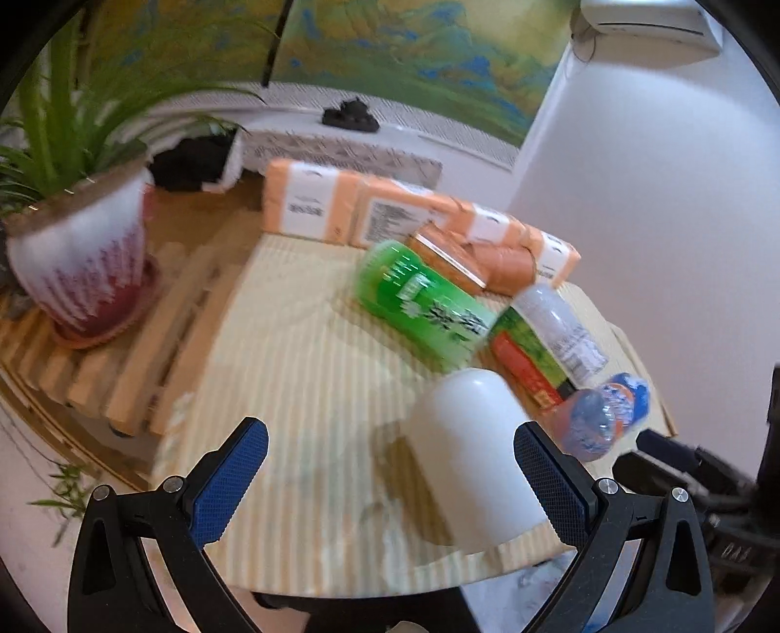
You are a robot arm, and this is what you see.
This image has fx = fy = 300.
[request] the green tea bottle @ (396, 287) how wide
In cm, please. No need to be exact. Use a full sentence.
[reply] The green tea bottle @ (396, 287) is roughly 6 cm across.
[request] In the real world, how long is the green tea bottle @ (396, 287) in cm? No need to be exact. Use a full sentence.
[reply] End to end, the green tea bottle @ (396, 287) spans about 11 cm.
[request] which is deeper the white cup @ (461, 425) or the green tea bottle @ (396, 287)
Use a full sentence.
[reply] Measured from the camera, the farther of the white cup @ (461, 425) and the green tea bottle @ (396, 287) is the green tea bottle.
